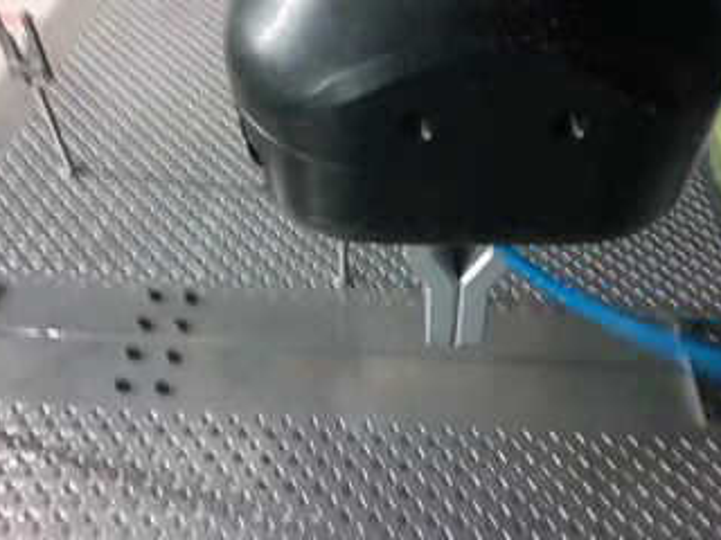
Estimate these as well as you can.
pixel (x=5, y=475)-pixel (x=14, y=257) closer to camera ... pixel (x=5, y=475)
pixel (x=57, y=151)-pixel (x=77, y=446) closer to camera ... pixel (x=77, y=446)
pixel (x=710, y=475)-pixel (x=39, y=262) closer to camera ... pixel (x=710, y=475)
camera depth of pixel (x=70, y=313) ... 582 millimetres
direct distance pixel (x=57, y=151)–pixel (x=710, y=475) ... 665 millimetres
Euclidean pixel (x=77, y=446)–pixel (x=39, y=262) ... 193 millimetres
